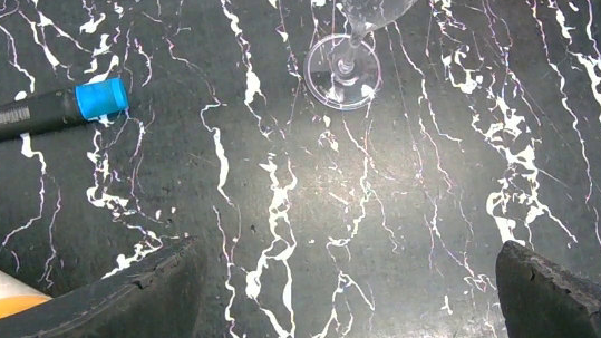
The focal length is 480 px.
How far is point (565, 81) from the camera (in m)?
0.45
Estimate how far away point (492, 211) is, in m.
0.42
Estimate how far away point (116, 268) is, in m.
0.36
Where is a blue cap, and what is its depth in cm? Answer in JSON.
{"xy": [102, 96], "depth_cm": 36.5}
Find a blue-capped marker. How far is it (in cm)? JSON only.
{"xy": [52, 110], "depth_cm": 35.9}
